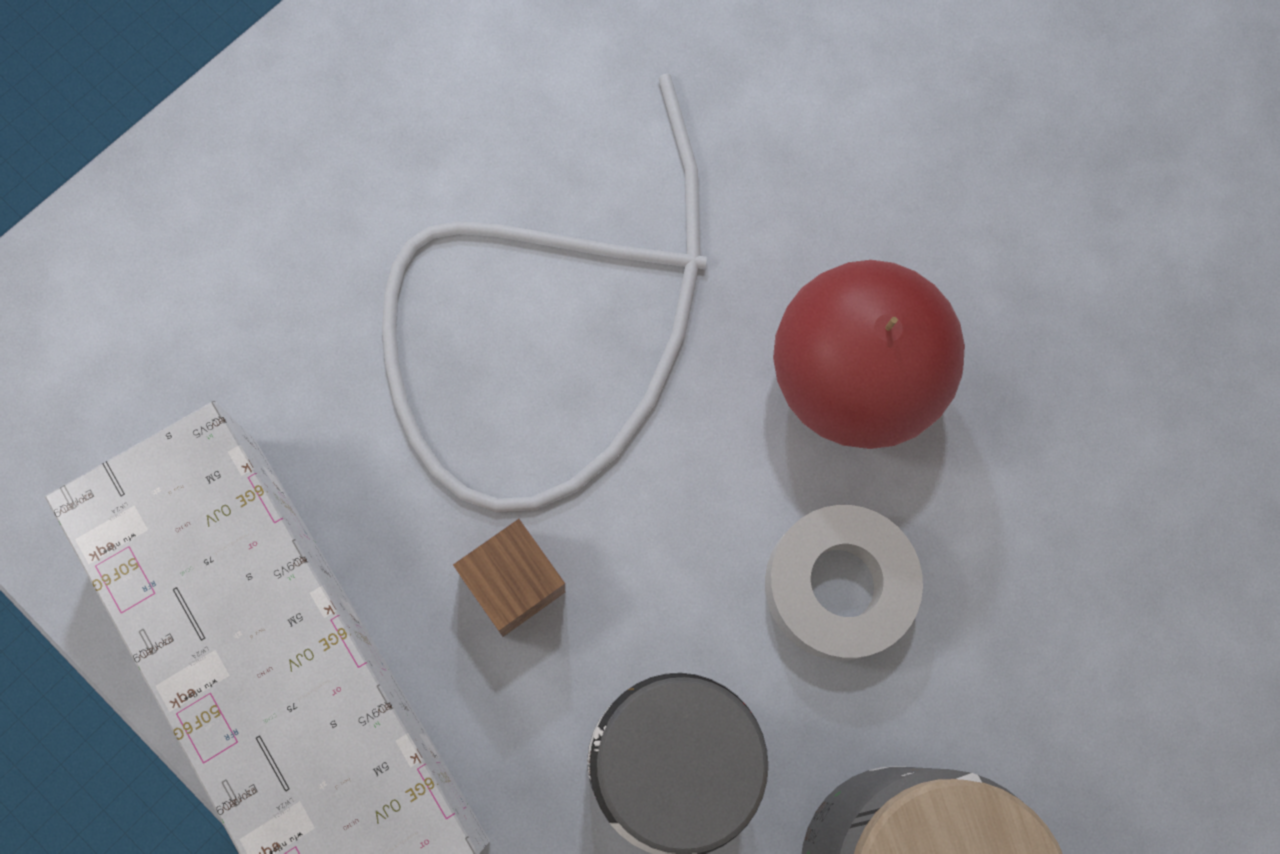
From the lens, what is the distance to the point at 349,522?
58.0cm

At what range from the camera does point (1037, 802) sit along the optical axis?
566 mm

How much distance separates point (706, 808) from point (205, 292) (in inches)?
13.03

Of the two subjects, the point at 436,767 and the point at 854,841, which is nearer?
the point at 854,841

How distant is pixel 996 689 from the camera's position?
0.577 meters

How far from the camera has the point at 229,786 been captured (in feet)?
1.584

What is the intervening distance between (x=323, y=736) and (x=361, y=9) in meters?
0.355

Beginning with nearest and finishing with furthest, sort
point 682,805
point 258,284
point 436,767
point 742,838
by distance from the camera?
point 682,805 → point 436,767 → point 742,838 → point 258,284

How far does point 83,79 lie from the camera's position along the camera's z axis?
57.67 inches

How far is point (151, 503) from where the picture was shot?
50.6 cm

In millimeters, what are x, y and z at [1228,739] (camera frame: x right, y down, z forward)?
(260, 138, 576)

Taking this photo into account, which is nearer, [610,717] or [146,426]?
[610,717]

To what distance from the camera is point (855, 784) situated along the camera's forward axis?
53.3cm

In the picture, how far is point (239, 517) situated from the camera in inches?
19.95

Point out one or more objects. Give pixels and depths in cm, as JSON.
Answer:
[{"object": "block", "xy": [510, 577], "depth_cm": 54.4}]

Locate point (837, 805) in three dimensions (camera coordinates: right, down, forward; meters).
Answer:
(0.079, 0.152, 0.524)

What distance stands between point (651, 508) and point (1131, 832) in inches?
9.87

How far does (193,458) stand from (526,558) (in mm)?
139
